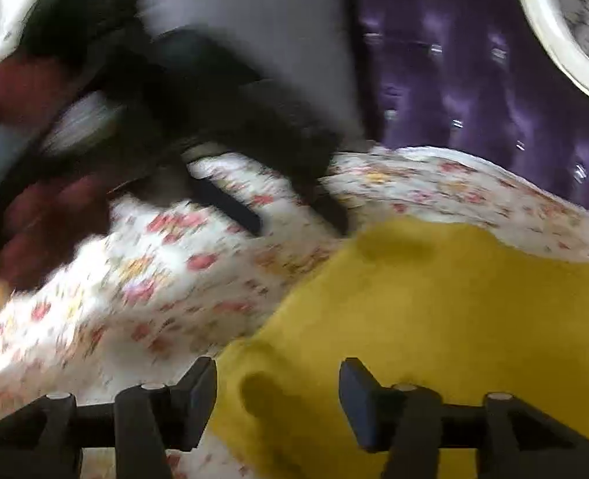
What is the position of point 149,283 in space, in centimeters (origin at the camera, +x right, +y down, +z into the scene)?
(-10.9, 3.2, 31.2)

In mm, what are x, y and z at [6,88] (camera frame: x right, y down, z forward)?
(-97, -53, 118)

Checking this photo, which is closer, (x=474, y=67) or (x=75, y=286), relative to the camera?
(x=75, y=286)

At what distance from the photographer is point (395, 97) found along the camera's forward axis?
0.630 m

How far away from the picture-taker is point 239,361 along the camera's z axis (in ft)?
0.676

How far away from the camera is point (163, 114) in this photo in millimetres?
142

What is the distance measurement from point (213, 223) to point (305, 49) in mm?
276

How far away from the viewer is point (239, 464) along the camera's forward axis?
177 millimetres

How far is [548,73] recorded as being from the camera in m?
0.477

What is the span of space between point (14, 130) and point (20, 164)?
1.3cm

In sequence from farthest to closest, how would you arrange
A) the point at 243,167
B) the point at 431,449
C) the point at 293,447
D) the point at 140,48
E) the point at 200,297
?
1. the point at 243,167
2. the point at 200,297
3. the point at 293,447
4. the point at 140,48
5. the point at 431,449

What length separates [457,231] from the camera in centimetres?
28.5

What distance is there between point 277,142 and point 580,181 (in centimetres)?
46.9

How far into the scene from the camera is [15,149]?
11.9 cm

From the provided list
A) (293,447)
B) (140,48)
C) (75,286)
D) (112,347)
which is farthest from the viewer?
(75,286)

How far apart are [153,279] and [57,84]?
0.211 metres

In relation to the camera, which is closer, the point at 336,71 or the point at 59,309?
the point at 59,309

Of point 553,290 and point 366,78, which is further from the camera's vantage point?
point 366,78

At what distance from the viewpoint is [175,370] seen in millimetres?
222

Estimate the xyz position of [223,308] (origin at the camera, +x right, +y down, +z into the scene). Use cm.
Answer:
(-4.6, 4.4, 27.4)

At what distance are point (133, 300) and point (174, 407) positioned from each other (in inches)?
8.83

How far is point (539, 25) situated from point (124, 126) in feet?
1.915

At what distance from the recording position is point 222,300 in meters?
0.282
